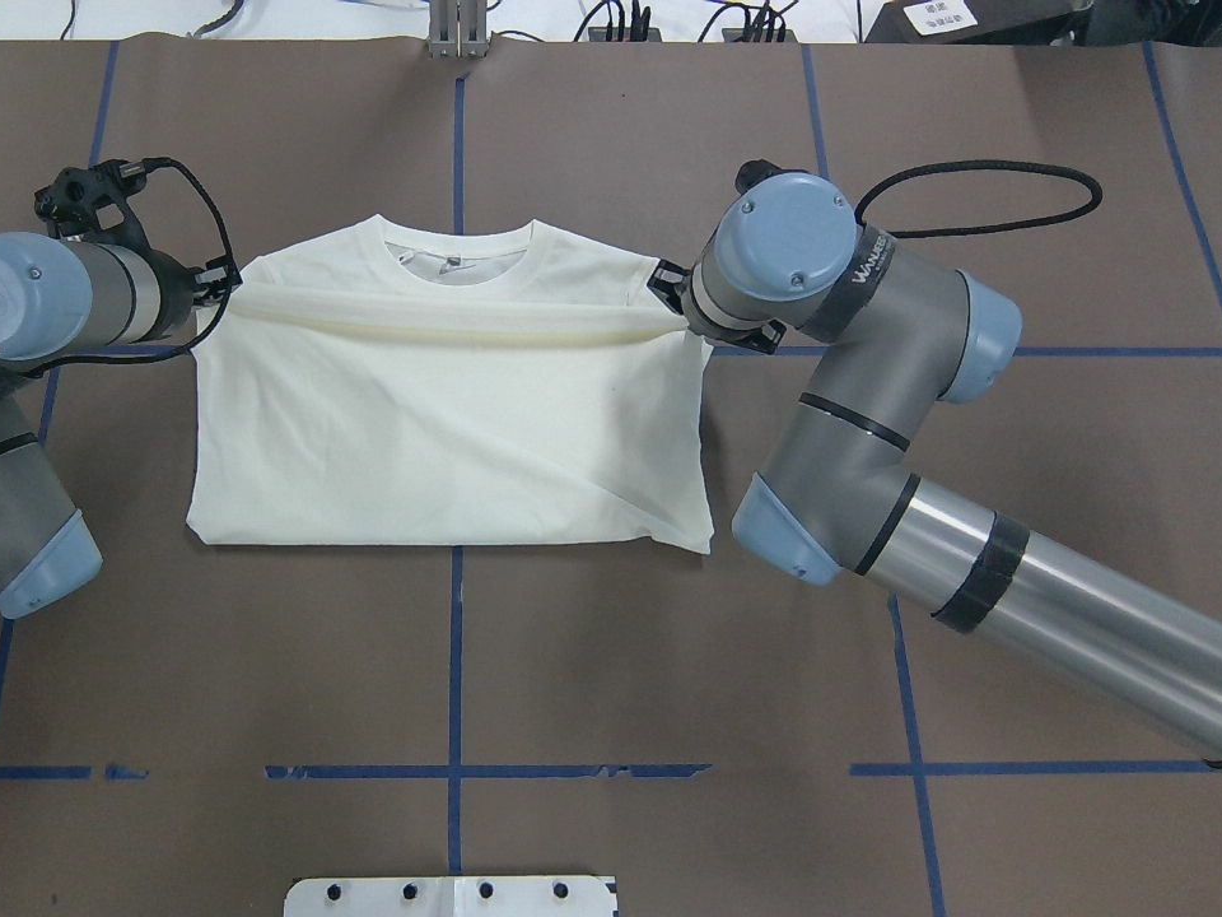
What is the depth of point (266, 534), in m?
0.818
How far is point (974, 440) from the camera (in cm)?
87.0
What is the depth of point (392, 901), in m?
0.708
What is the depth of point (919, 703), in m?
0.784
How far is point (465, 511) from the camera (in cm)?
82.1
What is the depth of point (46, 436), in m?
0.858
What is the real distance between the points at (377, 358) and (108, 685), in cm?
38.5
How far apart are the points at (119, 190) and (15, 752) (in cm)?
47.8
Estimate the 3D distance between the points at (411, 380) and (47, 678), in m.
0.424
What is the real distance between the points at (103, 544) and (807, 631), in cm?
64.7
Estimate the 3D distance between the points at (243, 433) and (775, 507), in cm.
49.4
